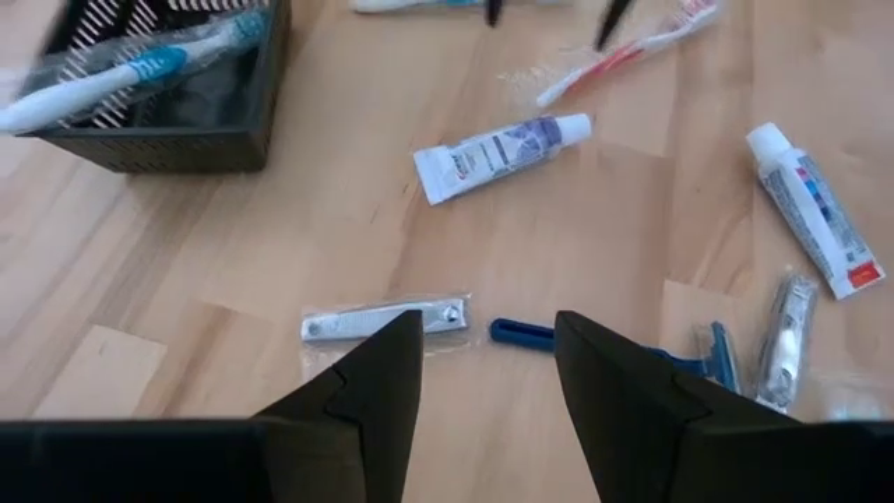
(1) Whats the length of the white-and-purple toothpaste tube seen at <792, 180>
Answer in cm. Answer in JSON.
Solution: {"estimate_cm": 10.0}
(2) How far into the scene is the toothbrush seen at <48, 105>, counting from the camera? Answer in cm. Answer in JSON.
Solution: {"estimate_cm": 20.3}
